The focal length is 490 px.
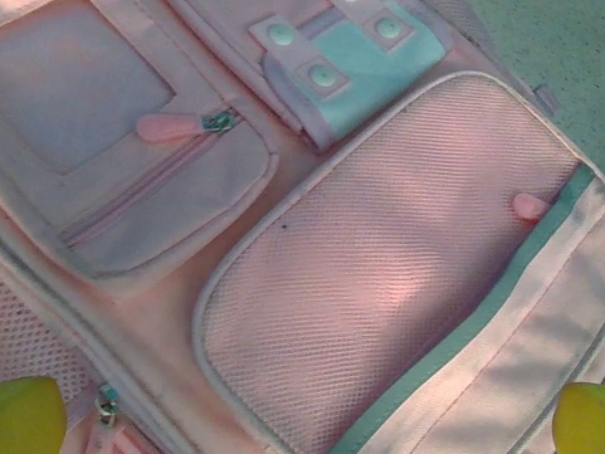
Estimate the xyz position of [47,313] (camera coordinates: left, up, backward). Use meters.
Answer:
(0.103, -0.035, -0.195)

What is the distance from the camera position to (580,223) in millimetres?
251

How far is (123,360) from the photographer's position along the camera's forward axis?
0.194 m

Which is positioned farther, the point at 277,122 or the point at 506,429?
the point at 277,122

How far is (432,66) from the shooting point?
0.276 meters

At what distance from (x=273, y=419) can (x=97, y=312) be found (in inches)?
3.24

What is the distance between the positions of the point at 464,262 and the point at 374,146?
7.1cm

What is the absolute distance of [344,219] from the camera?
22.8 cm

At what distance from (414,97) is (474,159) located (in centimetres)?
4.4

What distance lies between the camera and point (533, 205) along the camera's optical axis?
24.9cm

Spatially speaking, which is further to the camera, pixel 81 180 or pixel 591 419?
pixel 81 180

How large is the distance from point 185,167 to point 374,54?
0.125 metres

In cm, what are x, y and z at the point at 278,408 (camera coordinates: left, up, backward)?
(0.9, -7.2, -19.4)

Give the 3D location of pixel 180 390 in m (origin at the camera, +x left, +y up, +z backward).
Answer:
(0.048, -0.064, -0.191)

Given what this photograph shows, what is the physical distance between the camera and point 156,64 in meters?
0.244

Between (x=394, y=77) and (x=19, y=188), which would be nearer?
(x=19, y=188)

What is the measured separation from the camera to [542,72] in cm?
45.3

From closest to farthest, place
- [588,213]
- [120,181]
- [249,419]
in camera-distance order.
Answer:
[249,419] → [120,181] → [588,213]

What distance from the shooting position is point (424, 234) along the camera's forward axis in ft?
0.760

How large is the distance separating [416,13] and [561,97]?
0.789ft

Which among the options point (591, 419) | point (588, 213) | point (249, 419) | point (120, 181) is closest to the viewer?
point (591, 419)

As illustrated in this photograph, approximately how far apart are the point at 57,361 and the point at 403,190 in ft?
0.560

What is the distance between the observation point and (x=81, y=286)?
19.7 cm
